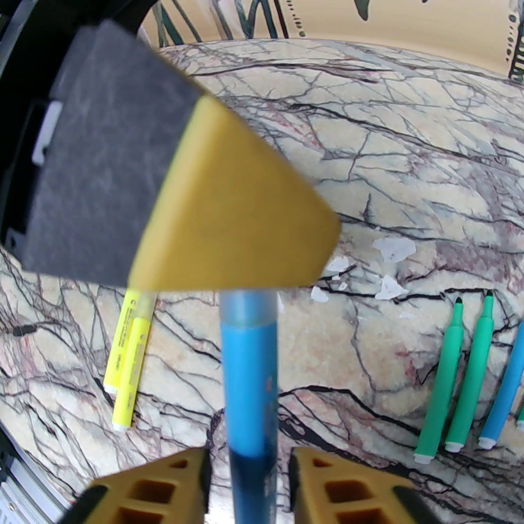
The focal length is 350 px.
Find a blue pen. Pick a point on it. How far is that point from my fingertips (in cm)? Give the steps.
Where the fingertips would meet: at (259, 436), depth ≈ 9.0 cm
Blue pen: at (251, 379), depth ≈ 8.0 cm
Forward = object depth - fingertip depth = 8.0 - 9.0 = -1.0 cm
Right of the fingertips ≈ -0.2 cm
Down from the fingertips ≈ -2.1 cm
Total distance = √(forward² + right² + down²) = √((-1.0)² + (-0.2)² + (-2.1)²) = 2.3 cm
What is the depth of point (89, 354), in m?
0.289
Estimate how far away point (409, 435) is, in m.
0.193
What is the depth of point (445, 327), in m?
0.221
